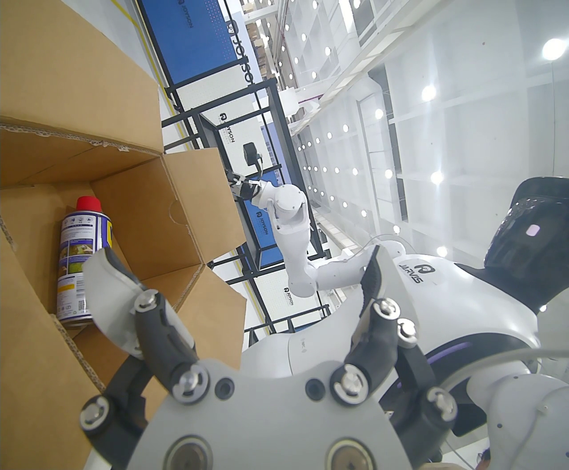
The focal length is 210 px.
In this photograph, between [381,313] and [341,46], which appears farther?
[341,46]

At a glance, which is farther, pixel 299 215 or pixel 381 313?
pixel 299 215

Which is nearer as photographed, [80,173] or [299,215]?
[80,173]

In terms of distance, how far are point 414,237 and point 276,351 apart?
622.9cm

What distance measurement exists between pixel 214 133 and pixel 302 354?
1.106m

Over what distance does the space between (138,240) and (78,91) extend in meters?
0.285

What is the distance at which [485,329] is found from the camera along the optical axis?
29.9 cm

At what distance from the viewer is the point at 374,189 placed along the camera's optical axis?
19.660 feet

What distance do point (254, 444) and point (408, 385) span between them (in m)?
0.058

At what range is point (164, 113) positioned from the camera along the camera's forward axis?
2.412m

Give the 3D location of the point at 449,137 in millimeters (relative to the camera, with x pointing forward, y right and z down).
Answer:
(4017, 3524, -2002)

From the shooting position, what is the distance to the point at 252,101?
9.063 feet

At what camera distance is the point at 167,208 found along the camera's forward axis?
1.356 ft

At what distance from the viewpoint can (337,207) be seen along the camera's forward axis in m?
7.458

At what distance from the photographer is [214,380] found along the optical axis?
0.197 ft

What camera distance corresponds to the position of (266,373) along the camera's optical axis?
0.458 metres

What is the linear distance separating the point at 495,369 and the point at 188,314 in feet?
1.478

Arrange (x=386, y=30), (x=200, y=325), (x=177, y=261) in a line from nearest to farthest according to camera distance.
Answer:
(x=200, y=325)
(x=177, y=261)
(x=386, y=30)

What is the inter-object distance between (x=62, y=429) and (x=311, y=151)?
786.6 cm

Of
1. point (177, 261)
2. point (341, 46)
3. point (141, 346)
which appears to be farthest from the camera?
point (341, 46)

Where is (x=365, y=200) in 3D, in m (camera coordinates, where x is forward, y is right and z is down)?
(6.437, 2.841, -1.171)

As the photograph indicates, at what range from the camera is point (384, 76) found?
15.439 ft

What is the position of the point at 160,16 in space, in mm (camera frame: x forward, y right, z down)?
(2420, -1391, -2778)
